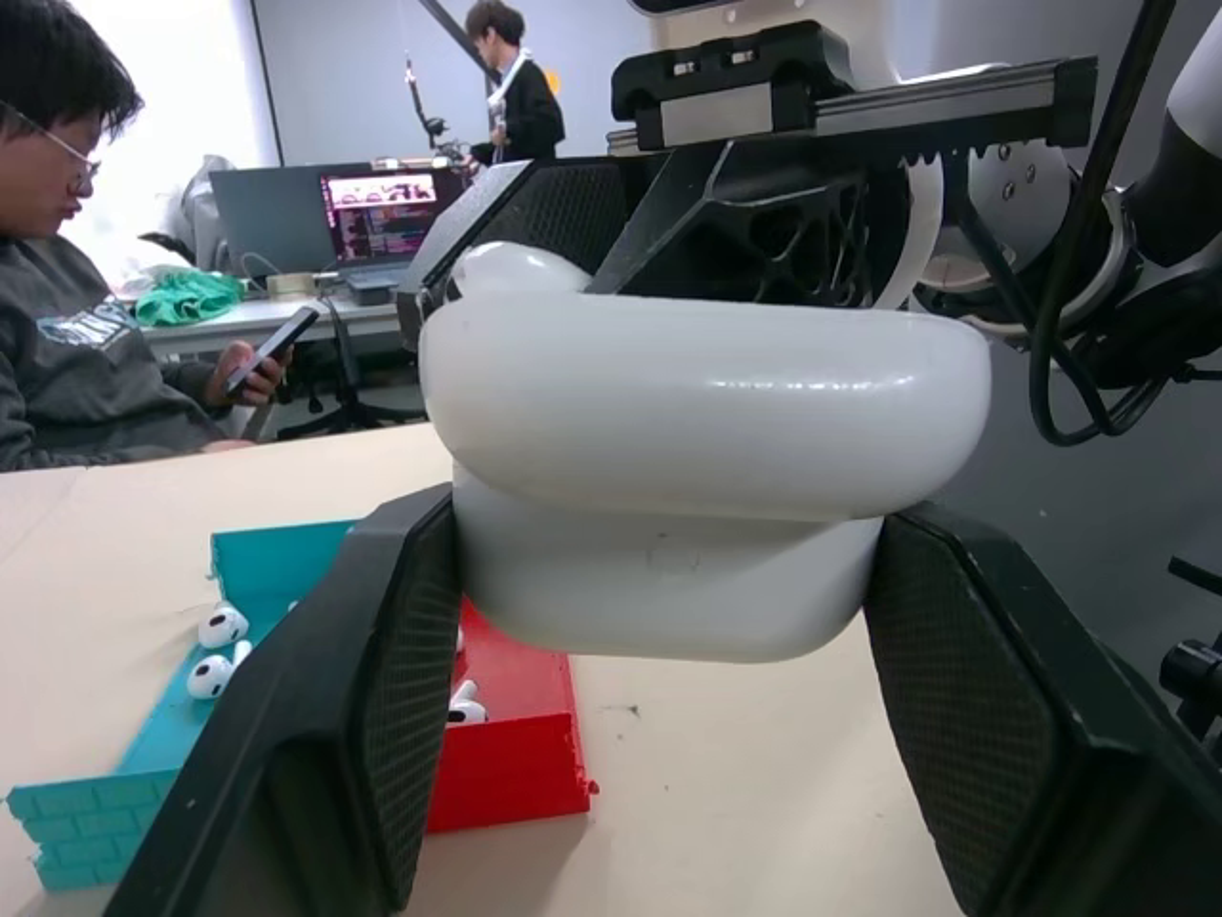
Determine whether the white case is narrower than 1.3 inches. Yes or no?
no
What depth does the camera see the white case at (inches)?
2.7 inches
